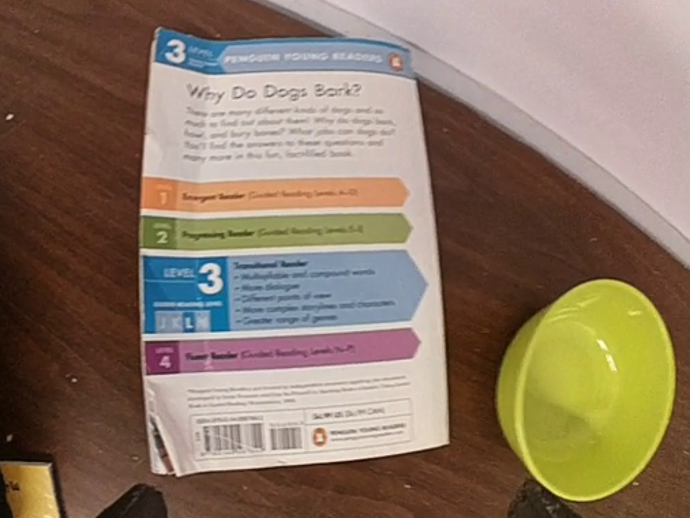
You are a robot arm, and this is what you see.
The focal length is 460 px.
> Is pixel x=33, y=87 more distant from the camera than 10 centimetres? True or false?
True
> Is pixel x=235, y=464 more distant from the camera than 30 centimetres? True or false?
False
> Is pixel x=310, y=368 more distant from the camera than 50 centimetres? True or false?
False
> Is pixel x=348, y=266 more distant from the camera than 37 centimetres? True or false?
False
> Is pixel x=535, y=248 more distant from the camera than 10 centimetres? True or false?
True
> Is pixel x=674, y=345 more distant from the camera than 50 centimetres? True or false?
False
